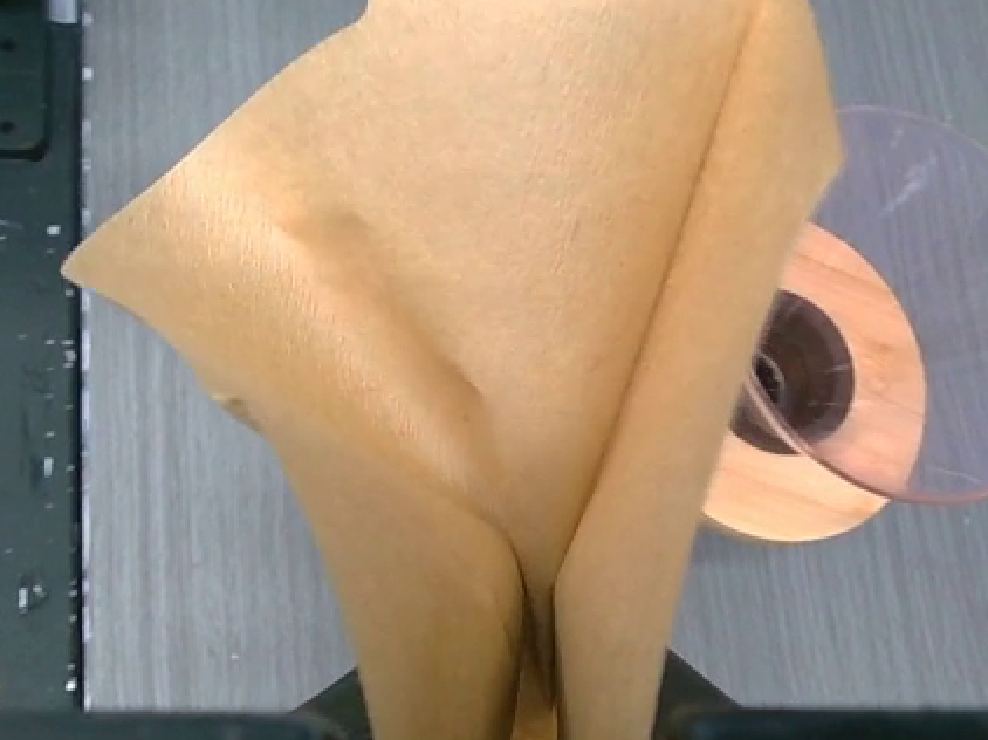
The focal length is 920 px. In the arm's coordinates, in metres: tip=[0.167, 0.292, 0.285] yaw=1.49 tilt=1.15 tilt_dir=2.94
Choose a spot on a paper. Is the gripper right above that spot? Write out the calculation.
Paper: at (469, 258)
Spot straight below the gripper: (532, 566)
Error right in the image ~ -0.020 m
Error up in the image ~ 0.028 m
Image right, in the arm's axes = (cos(yaw), sin(yaw)) = (cos(1.49), sin(1.49)) = (0.081, 0.997)
Image up, in the arm's axes = (-sin(yaw), cos(yaw)) = (-0.997, 0.081)
Move = error right * image right + error up * image up = -0.020 * (0.081, 0.997) + 0.028 * (-0.997, 0.081) = (-0.030, -0.018) m
New position = tip + move = (0.167, 0.292) + (-0.030, -0.018) = (0.137, 0.274) m
Distance to move = sqrt((-0.030)**2 + (-0.018)**2) = 0.035 m
Lined up (within 0.02 m)? 0.035 >= 0.02, so no
